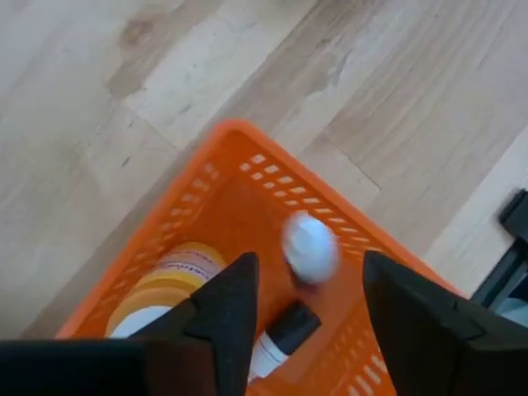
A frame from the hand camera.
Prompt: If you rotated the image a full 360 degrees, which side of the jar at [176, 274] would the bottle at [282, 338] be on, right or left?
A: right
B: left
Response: A

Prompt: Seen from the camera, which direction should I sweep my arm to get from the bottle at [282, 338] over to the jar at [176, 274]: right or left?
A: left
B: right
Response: A

